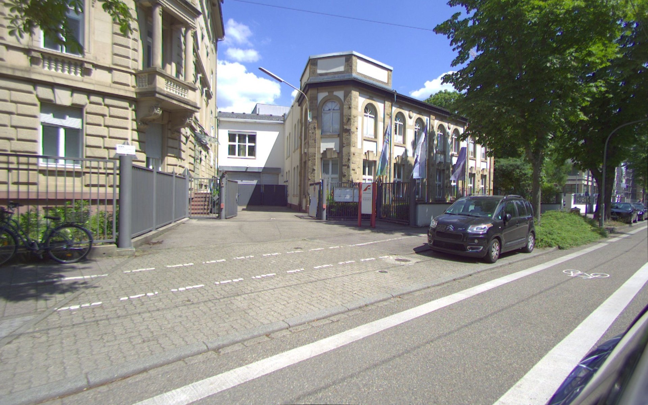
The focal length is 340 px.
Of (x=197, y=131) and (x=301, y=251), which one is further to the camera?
(x=197, y=131)

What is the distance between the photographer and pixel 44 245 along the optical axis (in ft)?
20.5

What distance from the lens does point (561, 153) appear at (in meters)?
27.1

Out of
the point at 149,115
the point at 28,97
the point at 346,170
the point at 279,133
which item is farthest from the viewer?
the point at 279,133

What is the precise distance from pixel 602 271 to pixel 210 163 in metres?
27.0

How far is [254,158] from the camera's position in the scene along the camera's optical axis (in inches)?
1411

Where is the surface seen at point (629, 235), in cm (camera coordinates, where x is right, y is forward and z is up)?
(1387, 1500, -159)

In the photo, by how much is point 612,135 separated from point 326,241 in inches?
812

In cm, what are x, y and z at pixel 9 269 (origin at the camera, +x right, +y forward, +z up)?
(-523, 566, -116)

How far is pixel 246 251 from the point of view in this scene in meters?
7.95

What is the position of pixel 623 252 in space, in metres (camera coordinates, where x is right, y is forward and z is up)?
(9.04, 9.99, -1.54)

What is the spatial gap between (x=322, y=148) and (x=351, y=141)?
188 cm

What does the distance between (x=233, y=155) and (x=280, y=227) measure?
25.1 metres

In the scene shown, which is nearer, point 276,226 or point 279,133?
point 276,226

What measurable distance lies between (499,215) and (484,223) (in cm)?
70

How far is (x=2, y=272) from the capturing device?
5.56m

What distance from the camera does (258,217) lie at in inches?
655

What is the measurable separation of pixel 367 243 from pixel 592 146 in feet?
61.9

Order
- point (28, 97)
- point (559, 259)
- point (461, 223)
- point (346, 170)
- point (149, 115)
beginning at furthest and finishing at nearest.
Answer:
point (346, 170)
point (149, 115)
point (28, 97)
point (559, 259)
point (461, 223)

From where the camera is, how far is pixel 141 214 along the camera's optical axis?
8775 millimetres

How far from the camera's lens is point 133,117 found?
12.5m

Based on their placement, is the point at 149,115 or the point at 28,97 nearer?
the point at 28,97

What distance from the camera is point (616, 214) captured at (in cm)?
2282
